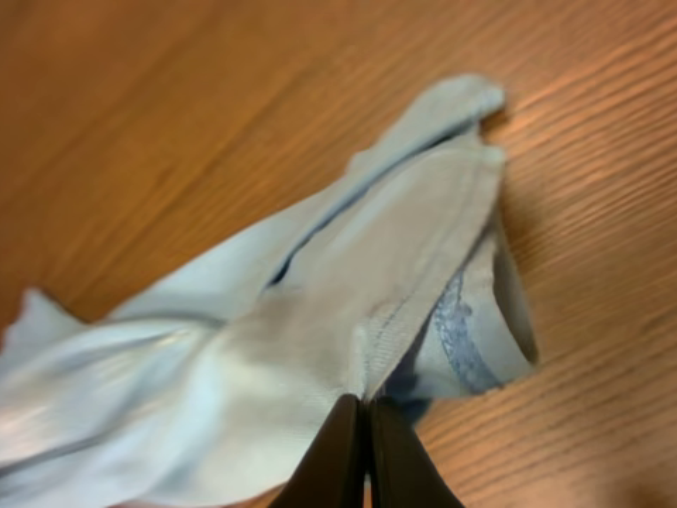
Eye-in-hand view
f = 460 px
Operator: Tell me how far into the scene point (531, 215) sits, measured from the camera.
1. 54.9 inches 2. 12.1 inches 3. 25.8 inches 4. 116.9 inches
Robot: 2
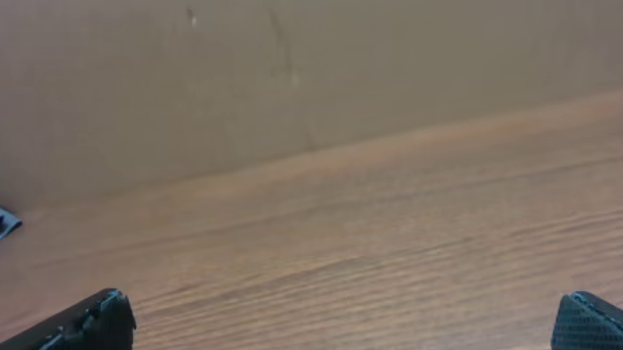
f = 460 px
Operator: Tell me how far into the scene point (44, 202) sits, measured from the camera.
1. 29.3 inches 2. 6.5 inches 3. 3.1 inches 4. 13.8 inches
Robot: 1
